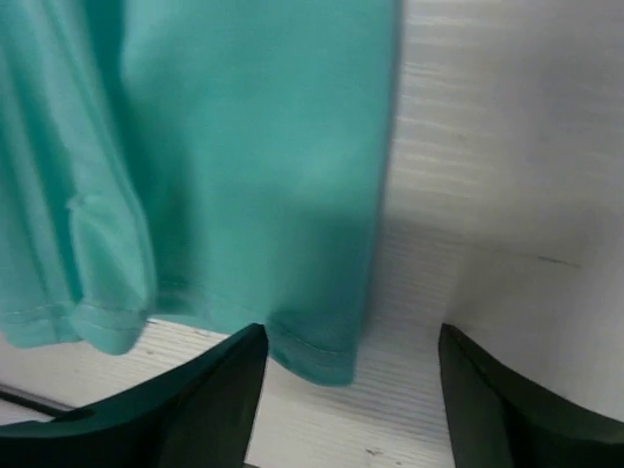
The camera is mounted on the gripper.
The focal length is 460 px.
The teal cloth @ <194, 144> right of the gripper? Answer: no
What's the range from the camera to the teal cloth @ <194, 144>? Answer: 12.1 cm
